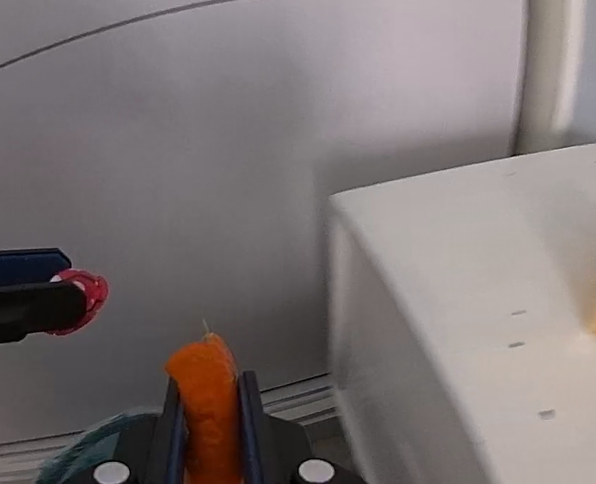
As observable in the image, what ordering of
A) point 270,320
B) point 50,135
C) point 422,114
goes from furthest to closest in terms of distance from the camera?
point 270,320 > point 422,114 > point 50,135

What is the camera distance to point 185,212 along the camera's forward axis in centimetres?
39.8

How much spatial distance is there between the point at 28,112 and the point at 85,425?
19.52 inches

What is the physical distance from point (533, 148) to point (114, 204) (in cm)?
46.6

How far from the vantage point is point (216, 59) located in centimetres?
31.4

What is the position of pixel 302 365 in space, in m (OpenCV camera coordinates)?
(0.009, 0.174, 0.612)

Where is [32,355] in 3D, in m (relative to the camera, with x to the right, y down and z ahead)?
(-0.324, 0.137, 0.457)

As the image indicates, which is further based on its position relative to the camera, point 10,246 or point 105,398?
point 105,398

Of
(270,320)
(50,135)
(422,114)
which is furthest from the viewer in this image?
(270,320)

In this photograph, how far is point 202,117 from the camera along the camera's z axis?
0.342 metres

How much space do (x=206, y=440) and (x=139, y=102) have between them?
289 millimetres

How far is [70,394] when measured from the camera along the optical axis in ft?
1.703

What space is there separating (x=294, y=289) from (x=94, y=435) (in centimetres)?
27.5

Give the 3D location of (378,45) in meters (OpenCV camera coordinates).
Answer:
(0.074, -0.167, 0.348)

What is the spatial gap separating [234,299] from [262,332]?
2.91 inches

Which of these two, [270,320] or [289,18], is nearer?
[289,18]

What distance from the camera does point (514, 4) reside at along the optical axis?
0.354 m

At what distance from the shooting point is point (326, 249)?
0.482m

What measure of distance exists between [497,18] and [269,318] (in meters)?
0.427

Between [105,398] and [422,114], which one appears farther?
[105,398]

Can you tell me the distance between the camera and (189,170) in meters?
0.370

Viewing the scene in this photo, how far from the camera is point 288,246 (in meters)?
0.462

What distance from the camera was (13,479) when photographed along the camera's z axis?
1.865ft
